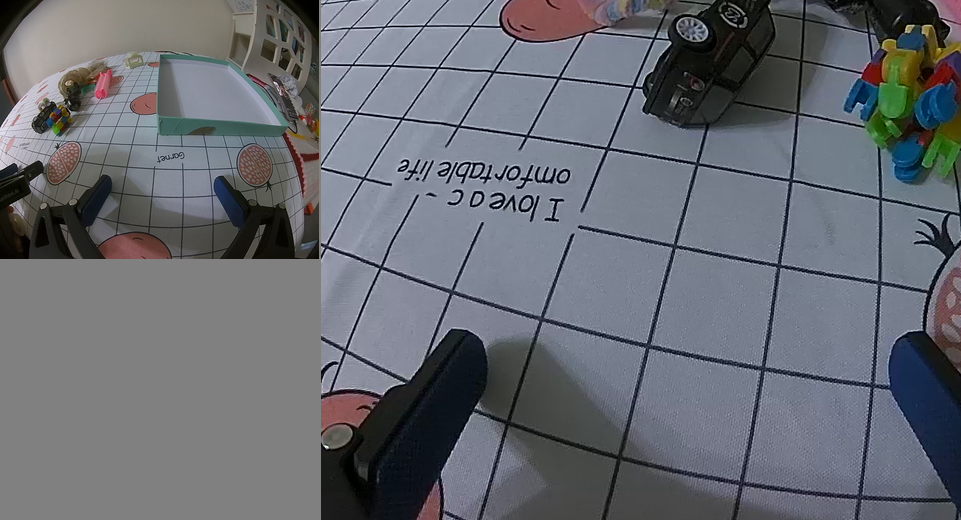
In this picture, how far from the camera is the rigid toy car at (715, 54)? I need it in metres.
Roughly 0.127 m from the viewpoint.

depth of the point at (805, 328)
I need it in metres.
The point at (805, 328) sits about 0.118 m away.

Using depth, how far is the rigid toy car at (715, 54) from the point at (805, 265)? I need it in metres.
I'd say 0.066 m.

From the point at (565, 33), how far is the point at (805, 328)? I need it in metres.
Best guess: 0.147 m.

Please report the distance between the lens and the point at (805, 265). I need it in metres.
The camera is 0.126 m from the point at (805, 265).

